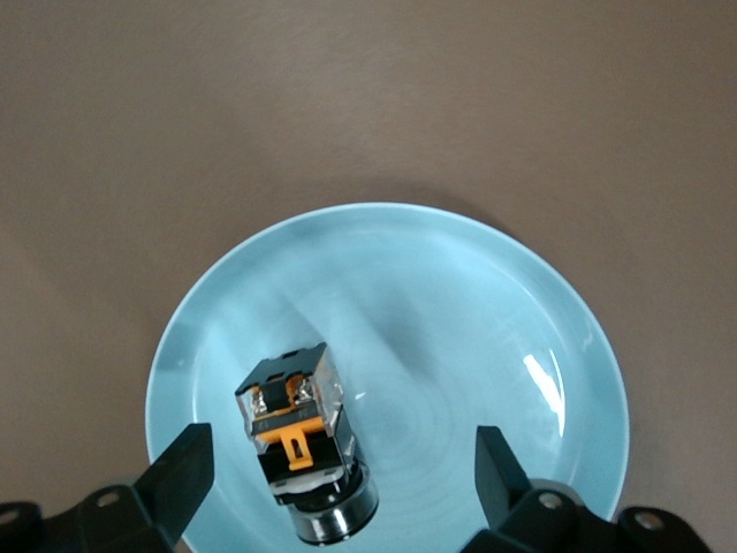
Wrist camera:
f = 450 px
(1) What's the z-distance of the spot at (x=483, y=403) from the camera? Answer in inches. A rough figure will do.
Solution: 7 in.
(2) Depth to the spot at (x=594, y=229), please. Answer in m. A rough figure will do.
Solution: 0.17 m.
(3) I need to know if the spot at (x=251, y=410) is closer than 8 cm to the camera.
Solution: No.
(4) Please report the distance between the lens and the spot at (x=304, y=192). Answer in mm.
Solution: 176 mm.
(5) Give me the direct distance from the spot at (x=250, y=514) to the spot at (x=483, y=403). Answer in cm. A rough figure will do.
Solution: 11 cm.
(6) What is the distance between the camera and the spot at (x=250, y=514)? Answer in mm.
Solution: 197 mm.
